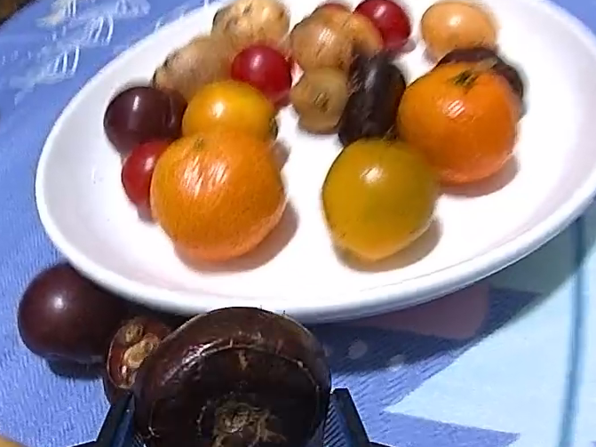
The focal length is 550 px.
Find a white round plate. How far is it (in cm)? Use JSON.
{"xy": [575, 123], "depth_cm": 18.2}
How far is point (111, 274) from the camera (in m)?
0.17
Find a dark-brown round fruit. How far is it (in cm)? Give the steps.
Position in the image: (234, 391)
Opposite edges: (134, 397), (329, 391)
Apparent span = √((329 - 134)² + (397 - 391)²) = 195 px
Actual span ≈ 4.2 cm
Depth = focal length · actual span / apparent span = 550 · 4.2 / 195 = 11.8 cm
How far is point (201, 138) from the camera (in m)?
0.18
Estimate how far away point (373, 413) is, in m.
0.15
